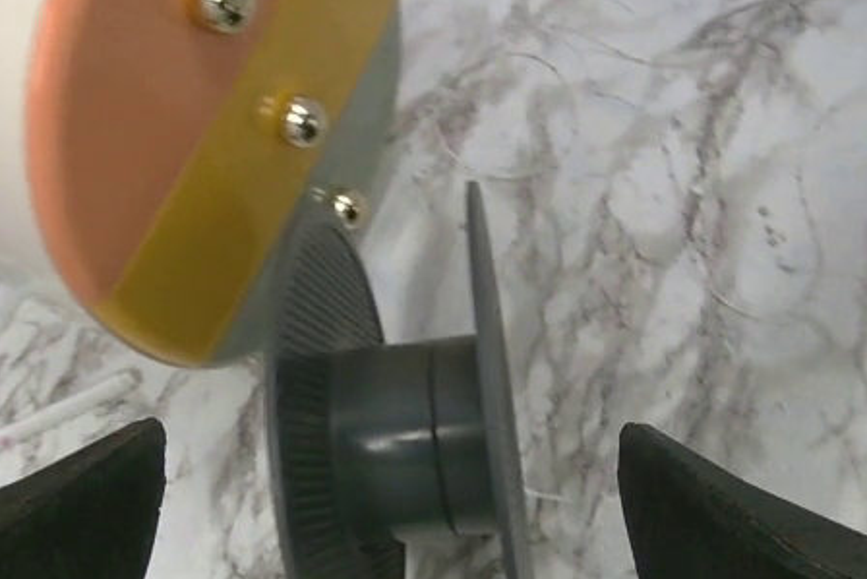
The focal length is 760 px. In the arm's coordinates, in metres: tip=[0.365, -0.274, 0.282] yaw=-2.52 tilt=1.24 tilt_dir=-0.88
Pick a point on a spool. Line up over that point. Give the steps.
Spool: pixel (409, 446)
Spot straight below the gripper: (479, 532)
Gap right in the picture ≈ -0.022 m
Gap up in the picture ≈ 0.029 m
Picture right, in the arm's axes = (cos(yaw), sin(yaw)) = (cos(-2.52), sin(-2.52)) = (-0.813, -0.582)
Picture up, in the arm's axes = (-sin(yaw), cos(yaw)) = (0.582, -0.813)
Move = gap right × picture right + gap up × picture up = -0.022 × (-0.813, -0.582) + 0.029 × (0.582, -0.813) = (0.035, -0.011) m
New position = tip + move = (0.365, -0.274) + (0.035, -0.011) = (0.400, -0.285) m
Distance to move = √(0.035² + (-0.011)²) = 0.037 m
Lined up already (within 0.02 m)? 0.037 ≥ 0.02, so no
